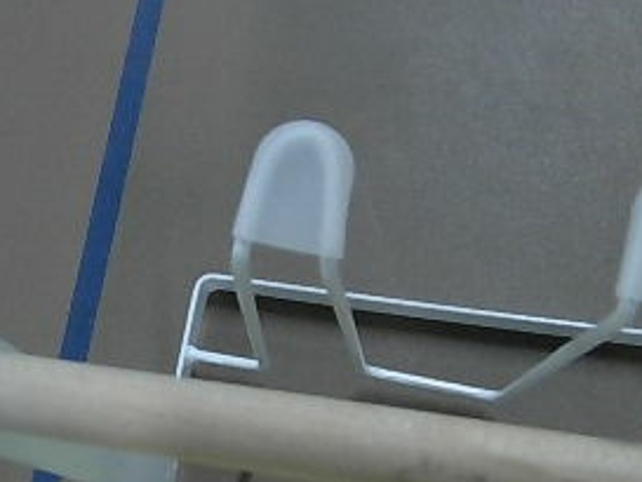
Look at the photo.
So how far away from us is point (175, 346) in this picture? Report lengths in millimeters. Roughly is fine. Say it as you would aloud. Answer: Three hundred fifty-six millimetres.
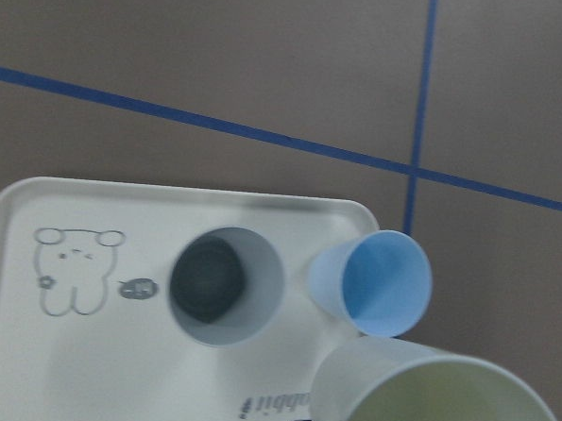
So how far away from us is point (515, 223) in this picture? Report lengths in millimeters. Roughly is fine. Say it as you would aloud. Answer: Four hundred thirty-eight millimetres.
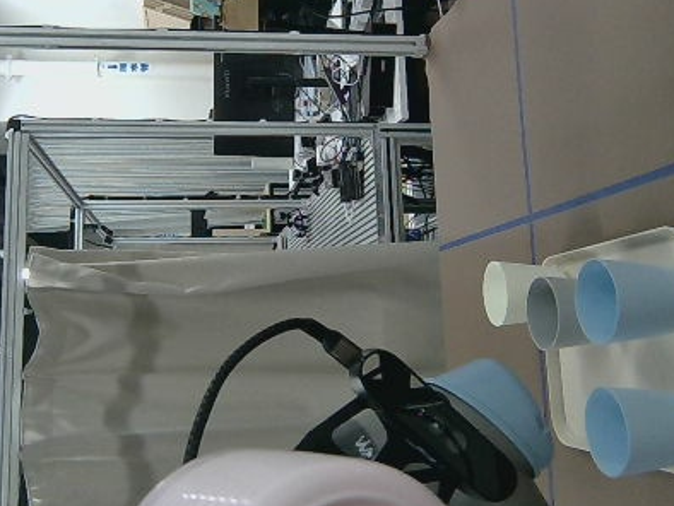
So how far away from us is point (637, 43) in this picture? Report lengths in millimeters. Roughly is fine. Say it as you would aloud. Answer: Seven hundred ninety-six millimetres.
